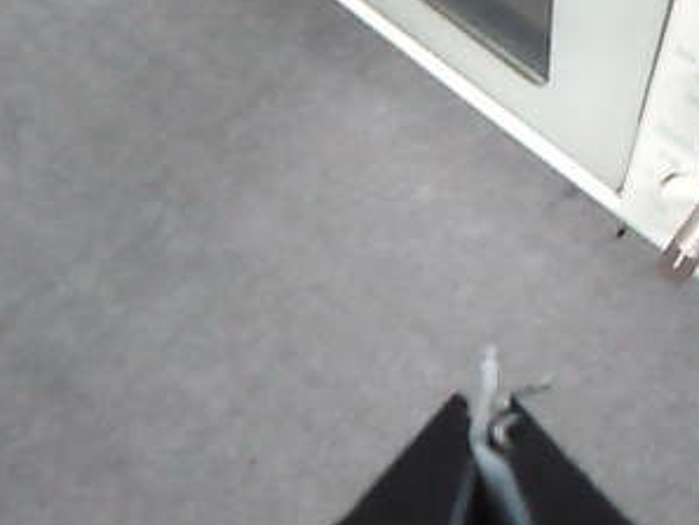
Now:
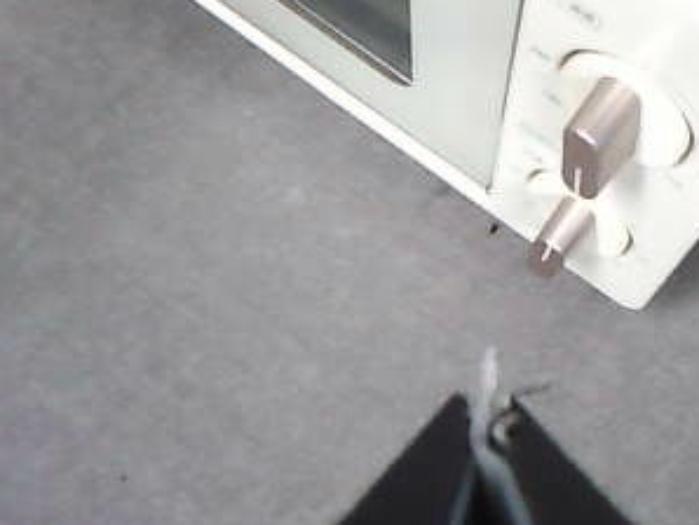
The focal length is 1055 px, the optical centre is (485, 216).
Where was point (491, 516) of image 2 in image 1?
on the gripper
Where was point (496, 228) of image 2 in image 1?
[623, 232]
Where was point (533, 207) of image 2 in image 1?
[666, 211]
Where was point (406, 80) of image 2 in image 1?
[541, 80]
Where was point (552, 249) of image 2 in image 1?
[685, 255]
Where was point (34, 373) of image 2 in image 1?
[171, 355]
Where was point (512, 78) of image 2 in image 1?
[654, 79]
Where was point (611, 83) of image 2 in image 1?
out of view
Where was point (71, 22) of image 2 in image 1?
[217, 18]
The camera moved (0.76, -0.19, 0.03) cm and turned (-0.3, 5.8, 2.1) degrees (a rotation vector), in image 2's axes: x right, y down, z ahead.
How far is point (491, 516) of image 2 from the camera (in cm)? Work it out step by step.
In image 1: it moves with the camera, so can't triangulate
Depth by eye ≈ 10.9 cm
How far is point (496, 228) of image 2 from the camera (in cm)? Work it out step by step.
In image 1: (623, 232)
Lens distortion: small
Without the rotation = (623, 232) rotated by (0.3, -5.8, -2.1) degrees = (516, 223)
Shift in x = 516 - 496 = 20 px
Pixels from centre = 516 - 485 = 31 px
Depth = (focal length * move right - pixels from centre * move ahead) / shift = (1055 * 0.76 - 31 * 0.03) / 20 = (801.8 - 0.93) / 20 = 800.87 / 20 = 40.0 cm
